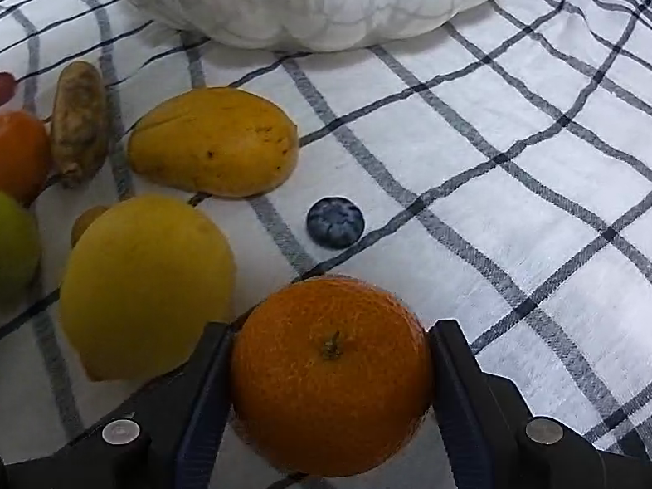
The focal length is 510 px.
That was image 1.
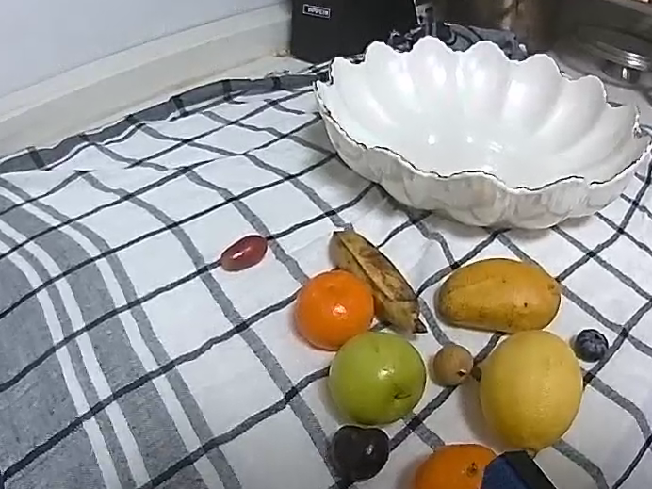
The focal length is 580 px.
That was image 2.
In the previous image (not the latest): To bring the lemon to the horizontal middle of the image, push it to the right.
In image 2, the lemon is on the right.
